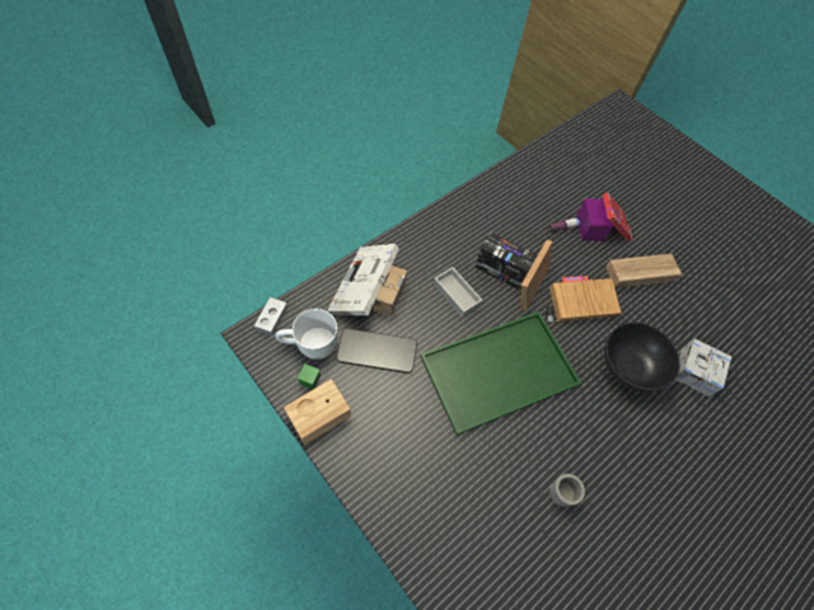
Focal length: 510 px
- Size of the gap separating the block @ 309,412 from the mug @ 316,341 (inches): 2.1
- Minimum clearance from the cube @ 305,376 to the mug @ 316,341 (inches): 0.7
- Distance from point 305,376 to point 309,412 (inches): 2.6
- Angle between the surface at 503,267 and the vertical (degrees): 1
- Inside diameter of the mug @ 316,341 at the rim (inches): 3.0
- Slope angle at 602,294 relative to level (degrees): 9
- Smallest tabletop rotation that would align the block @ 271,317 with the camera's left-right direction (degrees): 71
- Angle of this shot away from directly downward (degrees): 29
